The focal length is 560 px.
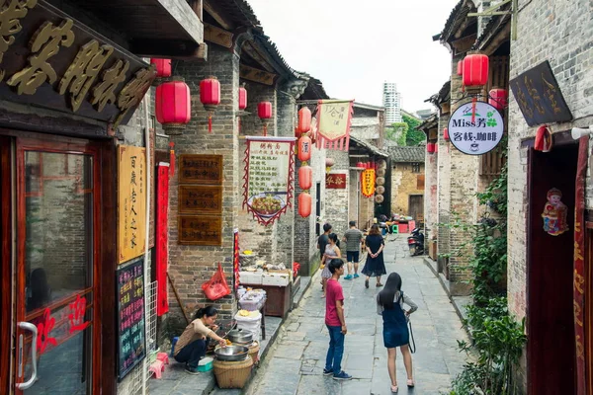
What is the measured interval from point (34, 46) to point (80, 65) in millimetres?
551

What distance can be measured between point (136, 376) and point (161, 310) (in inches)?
112

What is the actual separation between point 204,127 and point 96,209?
4.46 metres

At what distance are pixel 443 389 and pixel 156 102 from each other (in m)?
5.54

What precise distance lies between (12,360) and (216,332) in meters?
5.63

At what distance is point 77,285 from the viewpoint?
449cm

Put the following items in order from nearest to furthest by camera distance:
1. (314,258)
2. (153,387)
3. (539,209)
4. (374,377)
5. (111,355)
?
(111,355) → (539,209) → (153,387) → (374,377) → (314,258)

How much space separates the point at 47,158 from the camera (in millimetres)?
4062

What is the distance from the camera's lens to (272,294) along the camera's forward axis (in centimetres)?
1132

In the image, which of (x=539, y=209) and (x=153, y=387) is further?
(x=153, y=387)

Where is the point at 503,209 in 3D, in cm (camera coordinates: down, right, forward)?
(19, 316, 862)

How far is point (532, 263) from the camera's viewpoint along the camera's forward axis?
5859mm

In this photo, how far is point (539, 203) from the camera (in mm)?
5875

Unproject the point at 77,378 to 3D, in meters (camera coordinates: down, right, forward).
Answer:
(1.46, -1.76, 4.55)

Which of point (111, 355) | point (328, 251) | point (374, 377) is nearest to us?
point (111, 355)

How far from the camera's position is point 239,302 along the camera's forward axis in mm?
9742

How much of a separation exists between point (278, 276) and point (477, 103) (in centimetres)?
521

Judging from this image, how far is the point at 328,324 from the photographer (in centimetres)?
827

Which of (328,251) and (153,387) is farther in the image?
(328,251)

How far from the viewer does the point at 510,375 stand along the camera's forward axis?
20.8ft

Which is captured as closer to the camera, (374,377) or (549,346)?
(549,346)

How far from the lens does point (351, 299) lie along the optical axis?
13562mm

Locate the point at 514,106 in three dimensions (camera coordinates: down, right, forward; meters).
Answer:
(-1.08, 2.59, 6.70)
